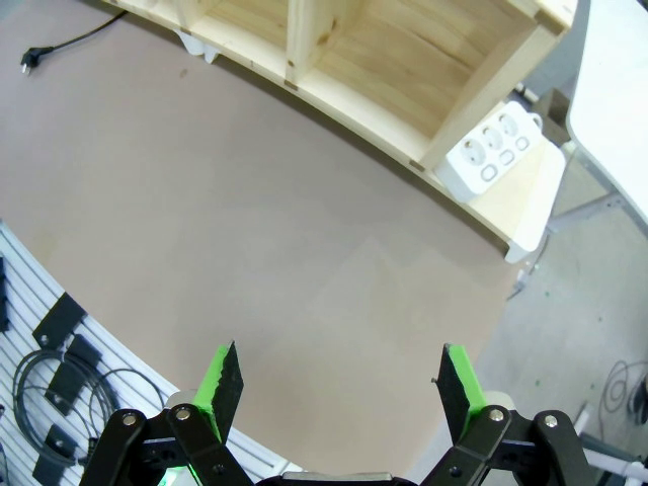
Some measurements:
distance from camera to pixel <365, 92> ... 44.1 cm
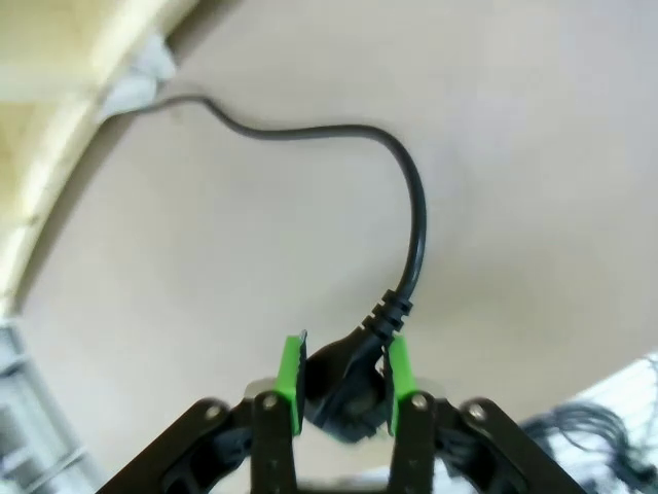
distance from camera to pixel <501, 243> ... 22.7 cm
